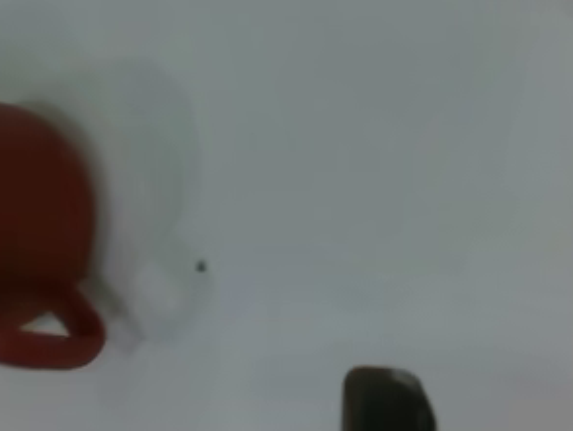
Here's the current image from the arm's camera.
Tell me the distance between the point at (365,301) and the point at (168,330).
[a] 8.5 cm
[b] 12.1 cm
a
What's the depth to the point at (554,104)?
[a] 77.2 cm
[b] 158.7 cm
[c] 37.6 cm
c
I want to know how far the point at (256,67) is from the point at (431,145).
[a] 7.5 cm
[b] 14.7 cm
a
